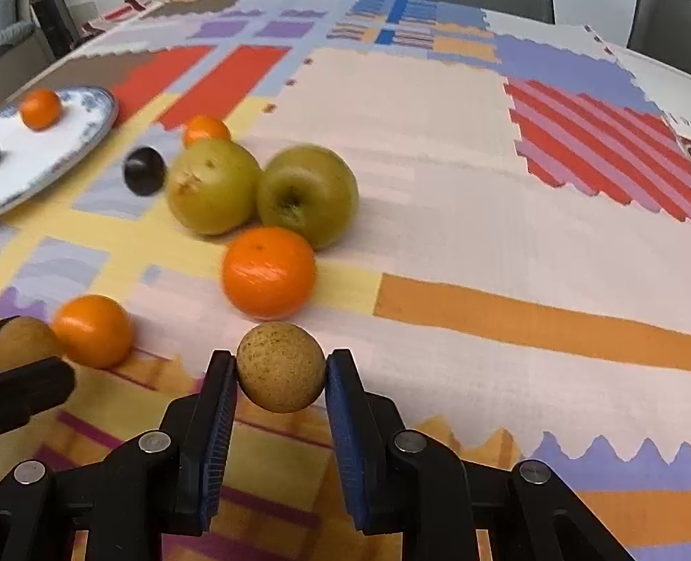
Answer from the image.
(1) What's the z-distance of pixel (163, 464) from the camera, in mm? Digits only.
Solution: 70
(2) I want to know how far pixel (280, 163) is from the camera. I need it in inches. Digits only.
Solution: 7.3
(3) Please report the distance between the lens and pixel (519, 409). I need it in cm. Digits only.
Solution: 16.0
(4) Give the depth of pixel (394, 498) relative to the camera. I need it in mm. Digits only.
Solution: 73
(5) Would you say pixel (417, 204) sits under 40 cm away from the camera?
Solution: Yep
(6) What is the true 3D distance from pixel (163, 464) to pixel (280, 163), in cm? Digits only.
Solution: 14.6
